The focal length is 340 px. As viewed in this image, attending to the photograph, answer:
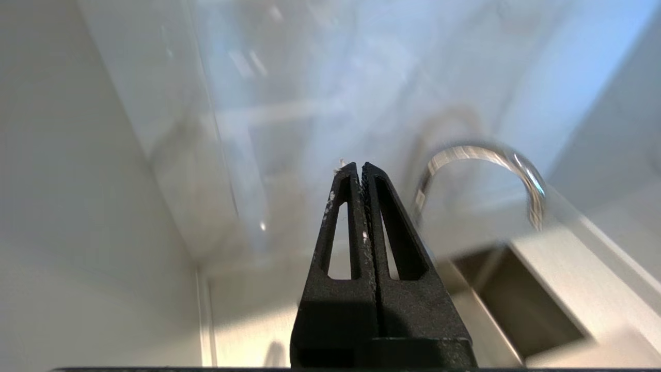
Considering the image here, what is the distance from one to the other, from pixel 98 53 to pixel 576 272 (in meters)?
0.91

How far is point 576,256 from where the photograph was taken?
29.30 inches

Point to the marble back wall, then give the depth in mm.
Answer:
(319, 78), 496 mm

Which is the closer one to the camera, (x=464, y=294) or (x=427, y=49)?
(x=427, y=49)

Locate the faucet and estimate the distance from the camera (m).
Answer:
(485, 153), 0.705 m

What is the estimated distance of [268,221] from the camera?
0.65 metres

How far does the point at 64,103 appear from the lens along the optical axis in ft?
1.04

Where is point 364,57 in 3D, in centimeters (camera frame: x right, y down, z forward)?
(4.9, -19.7, 49.8)

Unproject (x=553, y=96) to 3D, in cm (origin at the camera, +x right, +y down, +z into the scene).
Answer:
(43.7, -18.4, 66.0)

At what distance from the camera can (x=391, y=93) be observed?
548mm

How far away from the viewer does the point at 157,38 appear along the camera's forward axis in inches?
15.65

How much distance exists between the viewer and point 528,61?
0.59 m

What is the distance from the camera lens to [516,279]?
0.79 metres

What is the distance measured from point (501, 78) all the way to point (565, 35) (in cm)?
12.4

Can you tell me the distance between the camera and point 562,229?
800 millimetres

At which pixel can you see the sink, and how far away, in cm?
(516,299), 79.9 cm

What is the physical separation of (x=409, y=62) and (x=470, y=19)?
110 mm

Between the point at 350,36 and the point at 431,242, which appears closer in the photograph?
the point at 350,36

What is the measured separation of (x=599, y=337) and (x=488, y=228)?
11.18 inches

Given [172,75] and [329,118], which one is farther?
[329,118]
